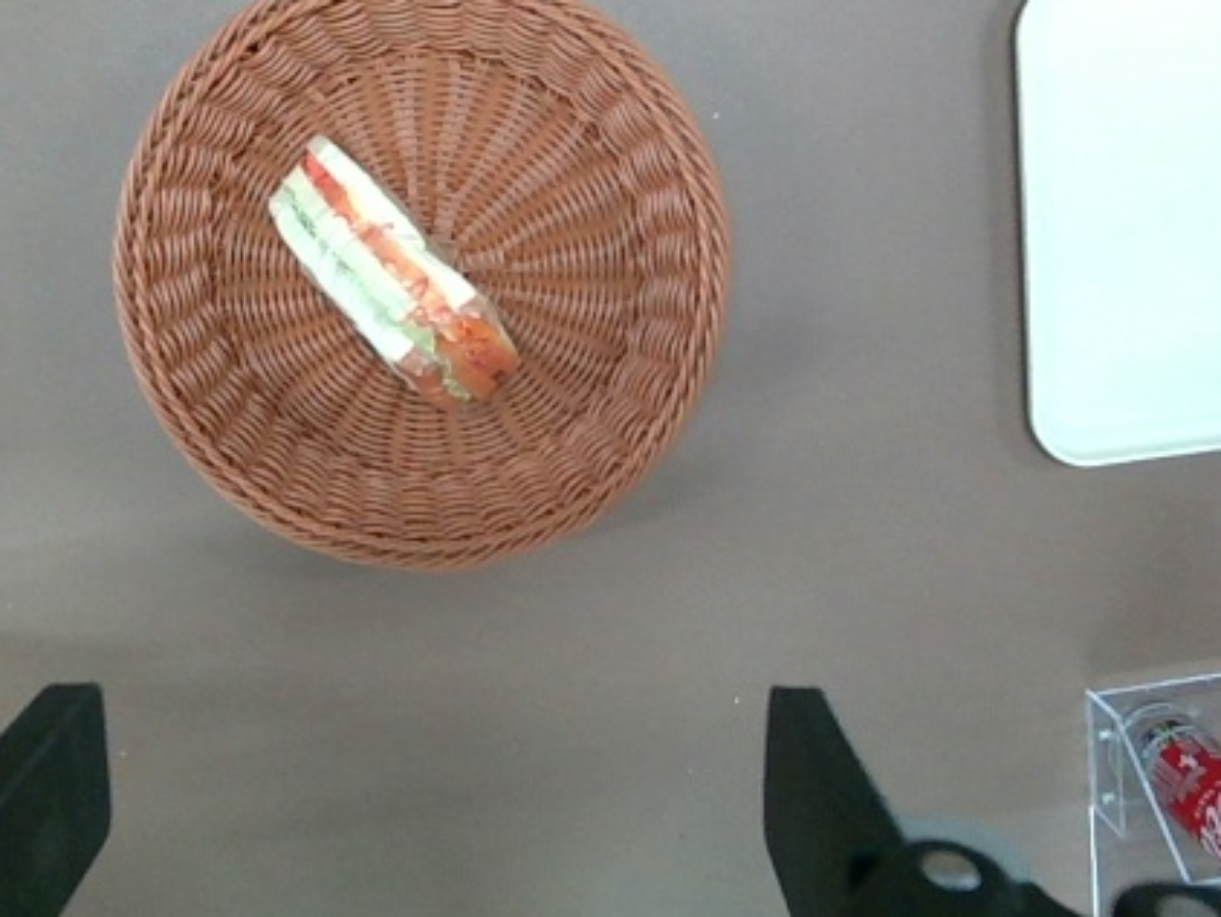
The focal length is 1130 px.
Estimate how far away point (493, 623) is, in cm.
62.5
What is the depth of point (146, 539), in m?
0.61
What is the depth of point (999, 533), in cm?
62.6
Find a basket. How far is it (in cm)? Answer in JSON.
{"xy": [201, 357], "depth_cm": 56.2}
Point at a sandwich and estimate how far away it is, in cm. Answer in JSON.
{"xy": [394, 270], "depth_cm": 48.1}
